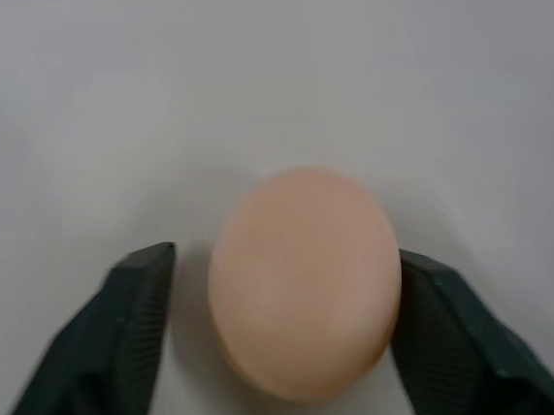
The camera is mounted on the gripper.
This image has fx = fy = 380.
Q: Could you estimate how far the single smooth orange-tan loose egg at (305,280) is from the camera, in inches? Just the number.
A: 3.0
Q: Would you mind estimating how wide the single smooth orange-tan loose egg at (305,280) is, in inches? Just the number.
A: 1.6
